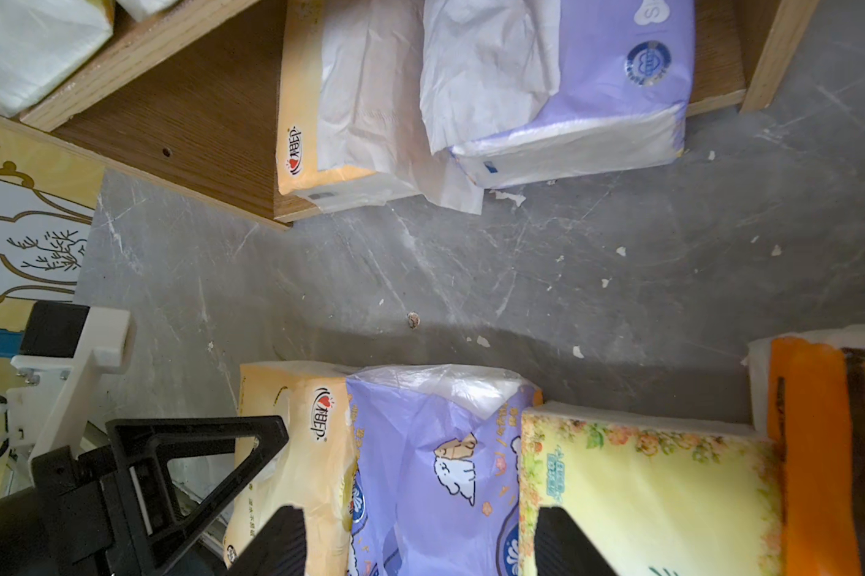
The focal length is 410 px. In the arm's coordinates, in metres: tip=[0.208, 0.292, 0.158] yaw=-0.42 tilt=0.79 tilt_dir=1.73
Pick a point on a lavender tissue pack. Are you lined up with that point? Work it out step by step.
Lavender tissue pack: at (435, 488)
Where the gripper would land, going straight down: (526, 456)
Offset right in the picture ≈ -0.044 m
Offset up in the picture ≈ -0.017 m
Picture right, in the arm's axes = (cos(yaw), sin(yaw)) = (cos(-0.42), sin(-0.42)) = (0.913, -0.408)
Picture up, in the arm's axes = (-sin(yaw), cos(yaw)) = (0.408, 0.913)
Move = offset right × picture right + offset up × picture up = -0.044 × (0.913, -0.408) + (-0.017) × (0.408, 0.913) = (-0.047, 0.002) m
Target = tip + move = (0.208, 0.292) + (-0.047, 0.002) = (0.161, 0.294) m
Length of the move = √((-0.047)² + 0.002²) = 0.047 m
Lined up (within 0.02 m)? 0.047 ≥ 0.02, so no
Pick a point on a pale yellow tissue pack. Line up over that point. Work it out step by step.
Pale yellow tissue pack: at (668, 488)
Where the gripper would land, going straight down: (526, 456)
Offset right in the picture ≈ 0.053 m
Offset up in the picture ≈ -0.006 m
Picture right, in the arm's axes = (cos(yaw), sin(yaw)) = (cos(-0.42), sin(-0.42)) = (0.913, -0.408)
Picture up, in the arm's axes = (-sin(yaw), cos(yaw)) = (0.408, 0.913)
Move = offset right × picture right + offset up × picture up = 0.053 × (0.913, -0.408) + (-0.006) × (0.408, 0.913) = (0.046, -0.027) m
Target = tip + move = (0.208, 0.292) + (0.046, -0.027) = (0.254, 0.265) m
Length of the move = √(0.046² + (-0.027)²) = 0.053 m
Lined up already (within 0.02 m)? 0.053 ≥ 0.02, so no
